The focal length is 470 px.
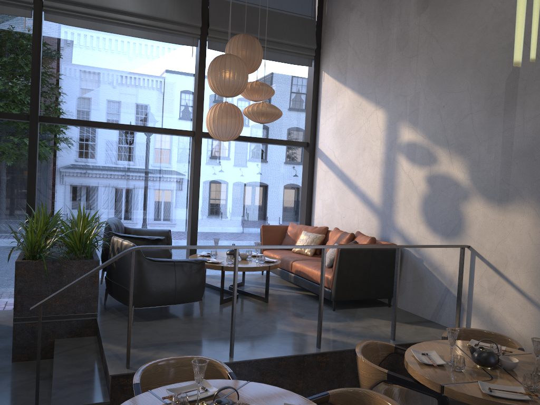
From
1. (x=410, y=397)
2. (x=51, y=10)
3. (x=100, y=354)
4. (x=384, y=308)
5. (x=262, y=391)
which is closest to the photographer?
(x=262, y=391)

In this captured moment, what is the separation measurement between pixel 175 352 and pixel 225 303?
158cm

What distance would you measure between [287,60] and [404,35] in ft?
6.87

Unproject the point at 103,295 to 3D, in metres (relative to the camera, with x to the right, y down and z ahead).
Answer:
(-1.87, 1.04, 5.24)

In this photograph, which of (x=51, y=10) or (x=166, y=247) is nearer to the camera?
(x=166, y=247)

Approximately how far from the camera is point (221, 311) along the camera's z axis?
4.83 meters

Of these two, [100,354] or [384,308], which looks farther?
[384,308]

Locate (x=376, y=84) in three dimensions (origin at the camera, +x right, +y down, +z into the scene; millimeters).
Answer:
(1347, -1494, 5926)

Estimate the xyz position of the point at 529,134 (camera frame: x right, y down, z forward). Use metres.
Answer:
(2.19, -0.58, 3.94)

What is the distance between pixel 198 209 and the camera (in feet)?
21.7

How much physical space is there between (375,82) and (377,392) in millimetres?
4311

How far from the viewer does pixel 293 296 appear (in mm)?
5689

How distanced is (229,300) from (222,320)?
719mm

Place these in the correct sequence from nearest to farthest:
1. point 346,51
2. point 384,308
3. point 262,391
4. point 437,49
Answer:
point 262,391 < point 437,49 < point 384,308 < point 346,51

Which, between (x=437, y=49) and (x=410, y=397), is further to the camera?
(x=437, y=49)

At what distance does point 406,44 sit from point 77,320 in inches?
181

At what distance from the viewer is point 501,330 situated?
13.5 feet

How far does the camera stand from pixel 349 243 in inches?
199

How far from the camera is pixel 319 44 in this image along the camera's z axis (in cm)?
725

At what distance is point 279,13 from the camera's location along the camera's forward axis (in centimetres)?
696

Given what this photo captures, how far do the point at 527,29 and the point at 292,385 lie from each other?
3571mm

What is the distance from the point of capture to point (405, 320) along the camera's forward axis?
4.85 meters

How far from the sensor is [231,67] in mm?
5070
